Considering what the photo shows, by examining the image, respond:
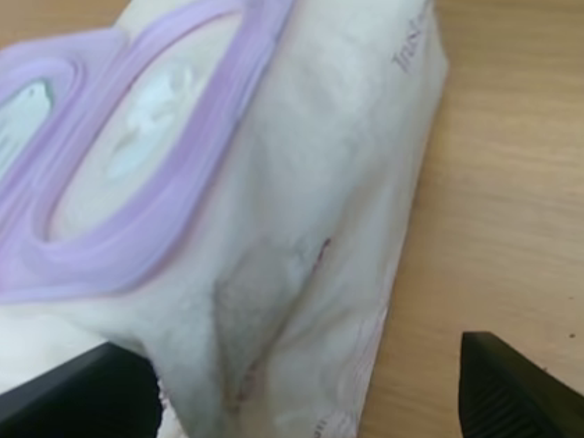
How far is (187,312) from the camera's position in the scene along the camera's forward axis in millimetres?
105

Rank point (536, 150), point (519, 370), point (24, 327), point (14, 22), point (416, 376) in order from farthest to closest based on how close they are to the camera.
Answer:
point (14, 22) > point (536, 150) > point (416, 376) > point (24, 327) > point (519, 370)

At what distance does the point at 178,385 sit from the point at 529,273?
13.2 cm

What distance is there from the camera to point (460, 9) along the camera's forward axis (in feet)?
0.805

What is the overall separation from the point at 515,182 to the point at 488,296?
0.047m

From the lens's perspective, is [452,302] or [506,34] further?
[506,34]

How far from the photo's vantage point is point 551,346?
16.9 centimetres

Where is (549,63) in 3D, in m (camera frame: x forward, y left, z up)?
(0.219, -0.108, 0.066)

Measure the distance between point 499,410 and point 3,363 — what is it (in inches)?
4.33

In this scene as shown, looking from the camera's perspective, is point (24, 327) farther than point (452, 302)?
No

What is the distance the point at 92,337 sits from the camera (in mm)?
115

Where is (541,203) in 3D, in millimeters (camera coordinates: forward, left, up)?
(192, -93, 6)

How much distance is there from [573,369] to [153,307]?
0.441 feet

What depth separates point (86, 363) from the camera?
94 mm

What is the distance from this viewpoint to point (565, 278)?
0.581 feet

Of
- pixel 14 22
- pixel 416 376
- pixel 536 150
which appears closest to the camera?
pixel 416 376

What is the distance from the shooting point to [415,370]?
179mm

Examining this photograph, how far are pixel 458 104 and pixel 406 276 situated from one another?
0.079 metres

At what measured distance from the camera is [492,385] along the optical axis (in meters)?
0.091

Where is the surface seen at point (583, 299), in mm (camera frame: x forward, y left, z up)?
(172, -99, -27)

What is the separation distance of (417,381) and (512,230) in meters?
0.066

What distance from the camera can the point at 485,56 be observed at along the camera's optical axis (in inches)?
9.04
